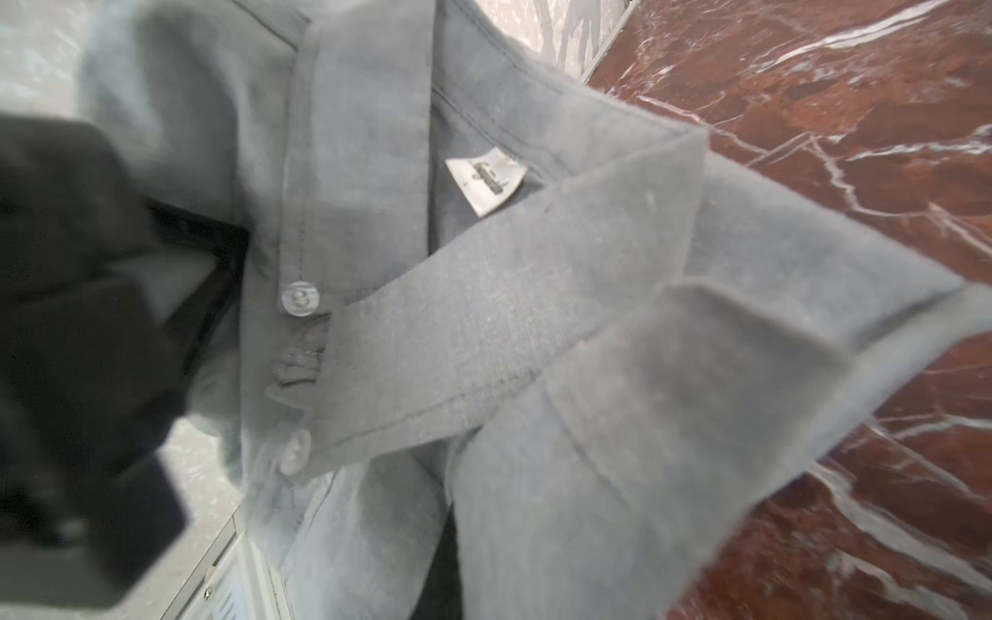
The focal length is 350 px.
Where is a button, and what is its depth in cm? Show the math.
Position in the image: (298, 297)
Endpoints: (279, 298), (320, 298)
Size in pixels = 320 - 279 = 41 px
Real size ≈ 1.3 cm
Distance = focal length · real size / size in pixels = 350 · 1.3 / 41 = 11.1 cm
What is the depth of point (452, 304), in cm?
10.2
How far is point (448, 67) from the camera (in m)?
0.127
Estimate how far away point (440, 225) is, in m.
0.129
